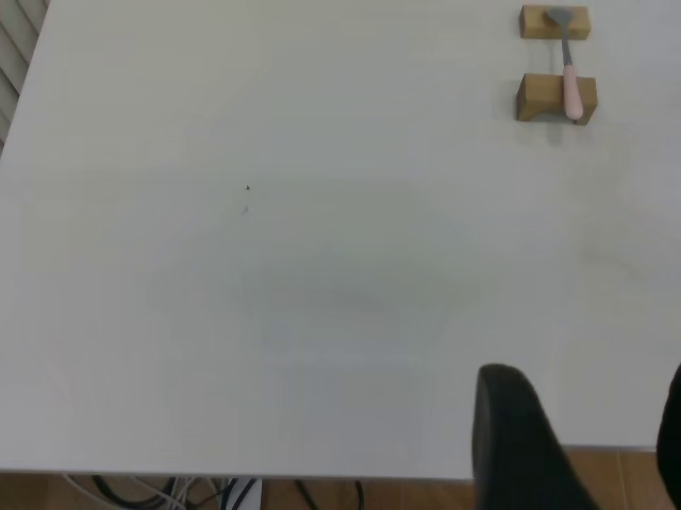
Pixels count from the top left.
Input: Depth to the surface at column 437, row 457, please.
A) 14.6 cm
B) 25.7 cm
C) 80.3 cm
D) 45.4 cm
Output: D) 45.4 cm
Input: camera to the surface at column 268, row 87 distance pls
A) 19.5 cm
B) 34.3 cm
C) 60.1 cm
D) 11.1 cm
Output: C) 60.1 cm
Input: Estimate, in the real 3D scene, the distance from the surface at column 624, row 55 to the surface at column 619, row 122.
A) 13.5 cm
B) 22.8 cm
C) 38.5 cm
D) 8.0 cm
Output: D) 8.0 cm
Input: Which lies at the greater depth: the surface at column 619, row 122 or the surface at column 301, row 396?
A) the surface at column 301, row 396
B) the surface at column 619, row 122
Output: B) the surface at column 619, row 122
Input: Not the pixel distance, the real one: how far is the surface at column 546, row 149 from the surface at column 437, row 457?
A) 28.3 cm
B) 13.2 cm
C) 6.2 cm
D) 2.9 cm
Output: A) 28.3 cm
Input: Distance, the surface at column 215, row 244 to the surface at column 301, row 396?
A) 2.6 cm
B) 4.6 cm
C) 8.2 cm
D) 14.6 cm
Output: D) 14.6 cm
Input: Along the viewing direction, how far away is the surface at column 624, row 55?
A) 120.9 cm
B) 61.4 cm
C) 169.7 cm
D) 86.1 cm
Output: B) 61.4 cm
